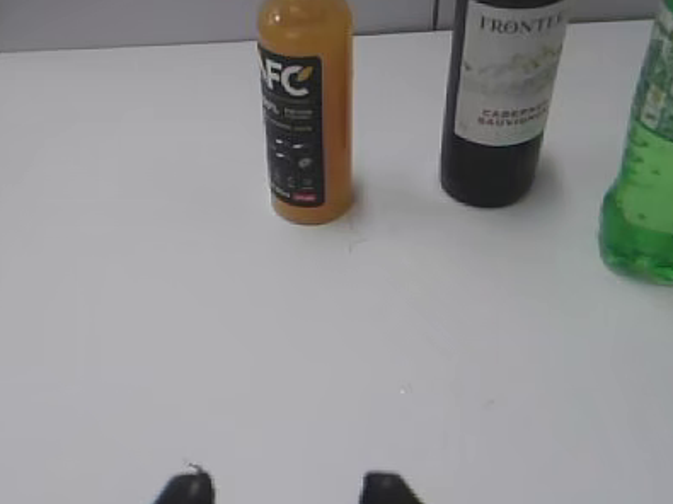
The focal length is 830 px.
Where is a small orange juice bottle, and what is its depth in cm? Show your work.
Location: (305, 19)
Endpoints: (261, 77), (351, 77)
Span in the image = 351 - 261 = 90 px
Physical span ≈ 5.0 cm
Distance from the camera = focal length * physical span / span in the image = 830 * 5.0 / 90 = 46.1 cm
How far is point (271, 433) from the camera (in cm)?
42.2
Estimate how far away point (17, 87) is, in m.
0.660
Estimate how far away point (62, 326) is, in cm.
48.0
